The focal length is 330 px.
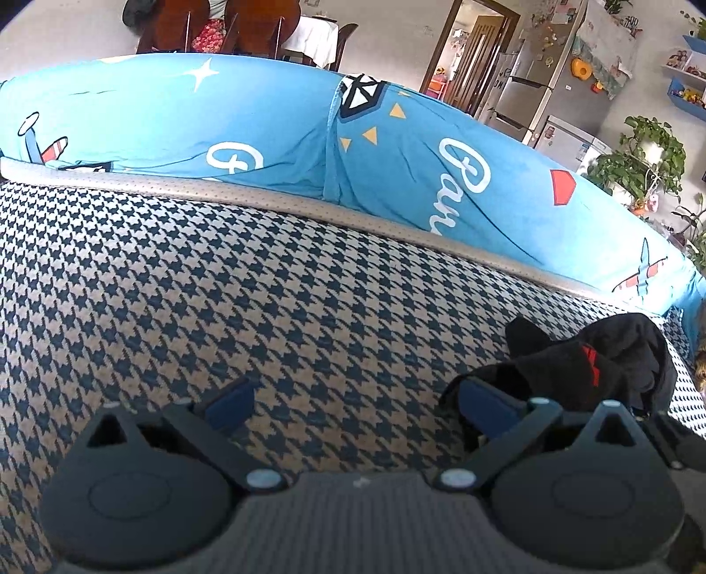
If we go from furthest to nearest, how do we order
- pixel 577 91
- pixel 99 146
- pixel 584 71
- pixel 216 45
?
pixel 577 91 > pixel 584 71 > pixel 216 45 > pixel 99 146

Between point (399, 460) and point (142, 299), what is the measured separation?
240 millimetres

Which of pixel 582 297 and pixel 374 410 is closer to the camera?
pixel 374 410

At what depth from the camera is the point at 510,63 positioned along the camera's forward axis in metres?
2.00

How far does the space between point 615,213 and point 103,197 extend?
0.79 metres

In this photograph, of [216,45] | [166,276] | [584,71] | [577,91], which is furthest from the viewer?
[577,91]

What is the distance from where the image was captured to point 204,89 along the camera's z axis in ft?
1.02

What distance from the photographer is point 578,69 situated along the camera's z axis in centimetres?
138.9

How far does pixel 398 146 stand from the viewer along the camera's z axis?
1.219 ft

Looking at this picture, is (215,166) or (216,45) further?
(216,45)

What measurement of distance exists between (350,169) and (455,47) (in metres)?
4.49

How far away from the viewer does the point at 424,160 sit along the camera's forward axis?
0.38 meters

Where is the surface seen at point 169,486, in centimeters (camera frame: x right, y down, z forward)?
(-3.9, 3.7, 5.1)

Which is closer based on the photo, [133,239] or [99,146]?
[133,239]

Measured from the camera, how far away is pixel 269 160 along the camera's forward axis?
0.36 meters

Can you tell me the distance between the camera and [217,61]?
0.30 metres

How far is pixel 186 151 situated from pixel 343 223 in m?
0.23

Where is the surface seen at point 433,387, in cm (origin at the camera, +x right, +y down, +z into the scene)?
(6.0, 6.9, 26.2)

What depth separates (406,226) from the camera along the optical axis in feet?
1.35

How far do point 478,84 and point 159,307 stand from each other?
431.7 centimetres

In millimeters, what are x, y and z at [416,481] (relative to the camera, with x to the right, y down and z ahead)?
(11, 36, 59)

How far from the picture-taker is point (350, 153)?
36.8 centimetres

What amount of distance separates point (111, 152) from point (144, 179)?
8.7 cm
